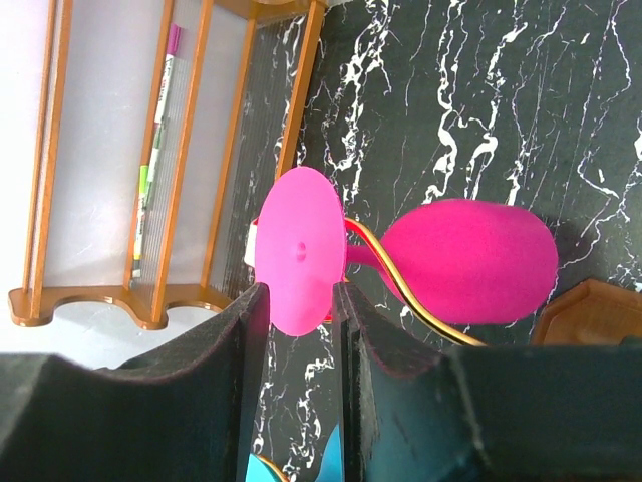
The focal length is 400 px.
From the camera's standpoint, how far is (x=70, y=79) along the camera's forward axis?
52.0 cm

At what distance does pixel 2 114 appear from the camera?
491 millimetres

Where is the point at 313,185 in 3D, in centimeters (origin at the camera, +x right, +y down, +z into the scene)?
(-0.4, -2.5, 16.9)

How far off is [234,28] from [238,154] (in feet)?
0.667

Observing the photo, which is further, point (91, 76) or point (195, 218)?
point (195, 218)

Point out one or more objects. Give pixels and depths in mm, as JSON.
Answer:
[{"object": "pink foot disc", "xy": [299, 245], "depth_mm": 173}]

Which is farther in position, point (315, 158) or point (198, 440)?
point (315, 158)

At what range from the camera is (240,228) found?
2.221ft

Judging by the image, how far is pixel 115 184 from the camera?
597mm

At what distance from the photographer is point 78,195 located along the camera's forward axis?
568 millimetres

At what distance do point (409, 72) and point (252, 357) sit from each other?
0.411m

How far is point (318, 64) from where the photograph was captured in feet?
1.792

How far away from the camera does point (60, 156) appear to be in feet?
1.766

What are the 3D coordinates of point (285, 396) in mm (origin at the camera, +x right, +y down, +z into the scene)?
(-55, 227, 591)

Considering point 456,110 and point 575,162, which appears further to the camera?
point 456,110

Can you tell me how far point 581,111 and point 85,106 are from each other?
0.593 meters

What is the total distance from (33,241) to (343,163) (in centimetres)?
42.3

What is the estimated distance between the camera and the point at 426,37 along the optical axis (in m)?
0.426
